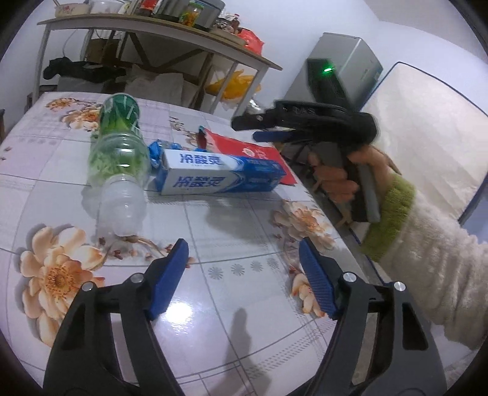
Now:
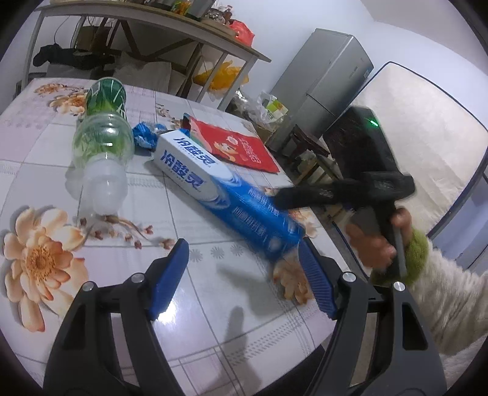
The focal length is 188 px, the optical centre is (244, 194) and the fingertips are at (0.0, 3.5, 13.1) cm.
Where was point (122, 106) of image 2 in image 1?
[136, 123]
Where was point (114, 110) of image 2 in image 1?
[128, 128]
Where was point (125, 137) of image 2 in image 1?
[141, 157]
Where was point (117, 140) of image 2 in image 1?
[133, 161]
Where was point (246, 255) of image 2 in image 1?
[266, 270]
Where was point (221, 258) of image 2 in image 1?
[241, 275]
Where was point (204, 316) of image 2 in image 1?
[225, 332]
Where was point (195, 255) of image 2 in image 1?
[216, 272]
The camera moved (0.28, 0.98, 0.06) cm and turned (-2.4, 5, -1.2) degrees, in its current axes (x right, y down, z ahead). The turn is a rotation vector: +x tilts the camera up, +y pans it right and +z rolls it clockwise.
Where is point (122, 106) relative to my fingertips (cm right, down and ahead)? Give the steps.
In image 1: (136, 123)
Lens distortion: too large to triangulate
Depth ≈ 17.8 cm
Right of the camera ≈ -15.2 cm
Down from the camera ≈ -10.9 cm
From the fingertips = (right, down, depth) − fingertips = (-15.2, -10.9, 17.8) − (0.0, 3.5, 13.1) = (-15.2, -14.4, 4.7) cm
Between the fingers? no
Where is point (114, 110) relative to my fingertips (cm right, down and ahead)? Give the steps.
In image 1: (128, 128)
Lens distortion: too large to triangulate
Depth ≈ 14.9 cm
Right of the camera ≈ -13.9 cm
Down from the camera ≈ -9.0 cm
From the fingertips = (right, down, depth) − fingertips = (-13.9, -9.0, 14.9) − (0.0, 3.5, 13.1) = (-13.9, -12.5, 1.8) cm
Between the fingers? no
